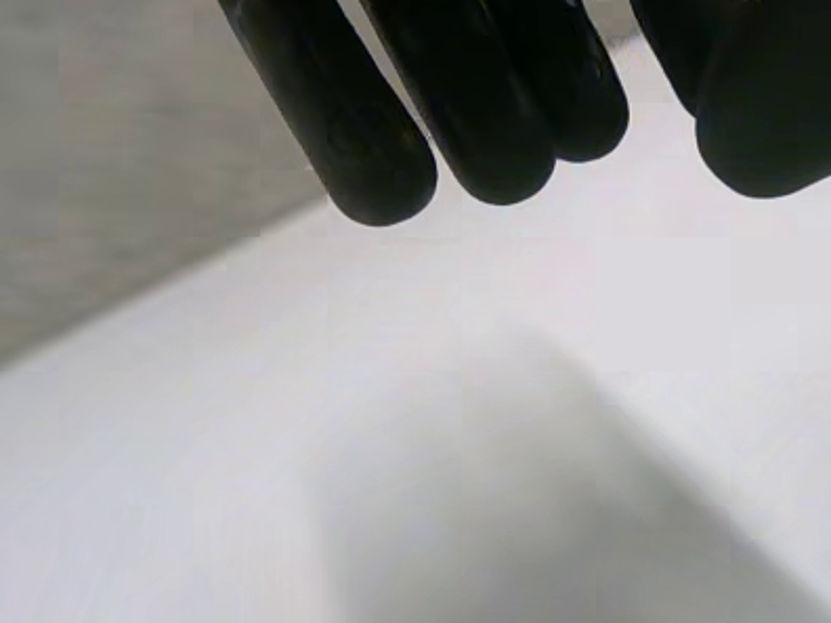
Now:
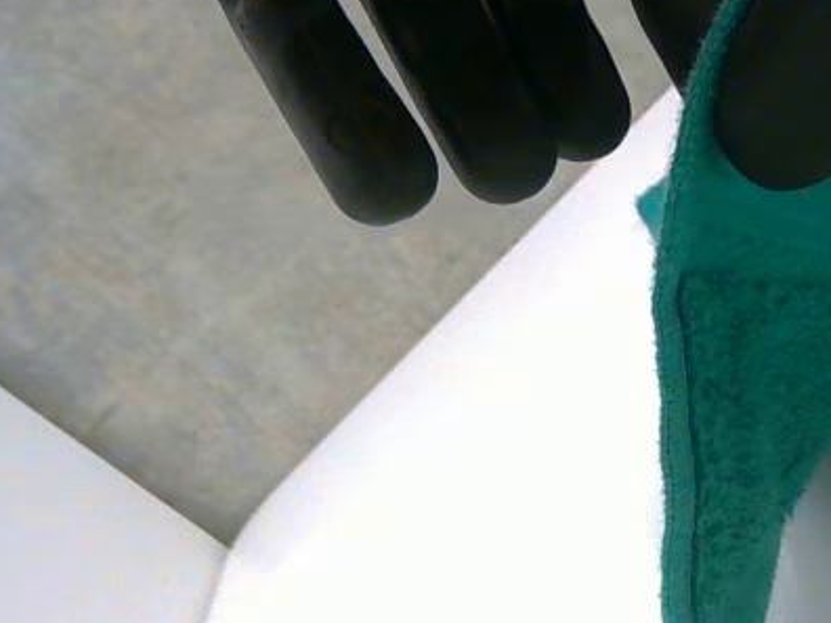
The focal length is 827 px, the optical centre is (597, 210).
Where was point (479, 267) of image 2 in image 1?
[147, 272]
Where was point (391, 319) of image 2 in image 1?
[2, 308]
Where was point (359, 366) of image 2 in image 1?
out of view
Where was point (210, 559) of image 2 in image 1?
out of view
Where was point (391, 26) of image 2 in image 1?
on the gripper
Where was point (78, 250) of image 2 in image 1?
out of view
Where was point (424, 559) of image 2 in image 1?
out of view
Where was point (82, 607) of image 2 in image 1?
out of view
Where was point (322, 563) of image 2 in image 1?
out of view
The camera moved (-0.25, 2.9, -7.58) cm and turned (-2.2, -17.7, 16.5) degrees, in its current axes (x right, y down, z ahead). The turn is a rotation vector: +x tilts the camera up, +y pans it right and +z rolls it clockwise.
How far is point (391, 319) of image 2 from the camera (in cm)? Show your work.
Same point in image 1: (2, 308)
Lens distortion: too large to triangulate
Depth by eye ≈ 66.9 cm
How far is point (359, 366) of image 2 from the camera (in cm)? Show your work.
Same point in image 1: out of view, so can't triangulate
Depth by eye ≈ 66.8 cm
